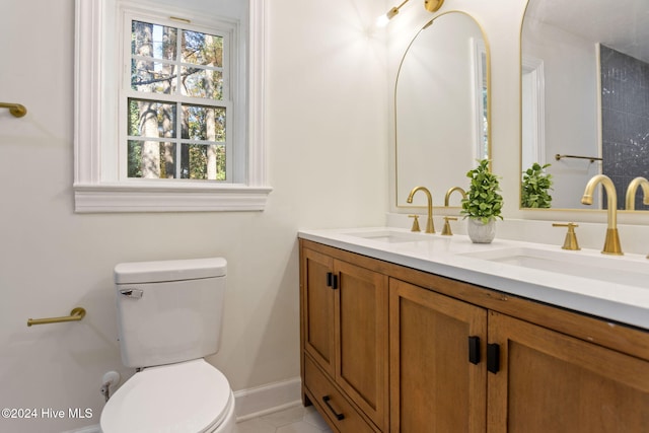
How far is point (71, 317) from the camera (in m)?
1.355
